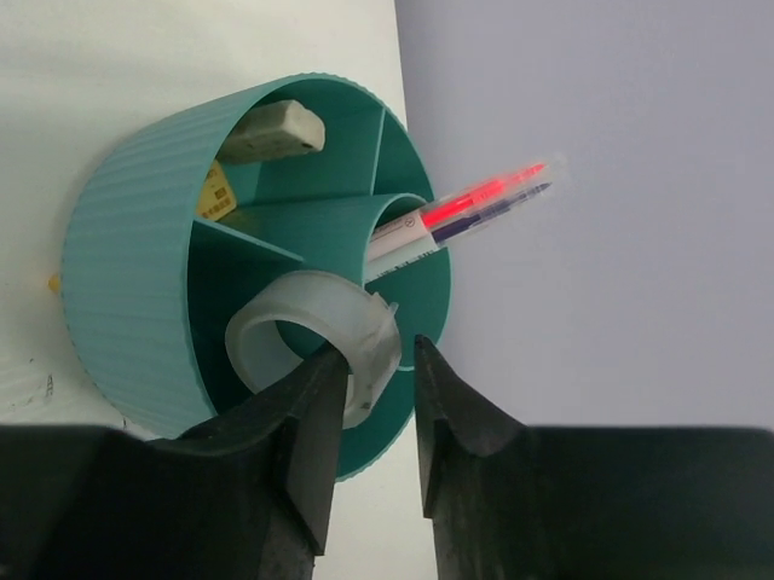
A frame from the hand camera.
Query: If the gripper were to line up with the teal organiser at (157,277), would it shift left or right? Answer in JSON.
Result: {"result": "left"}
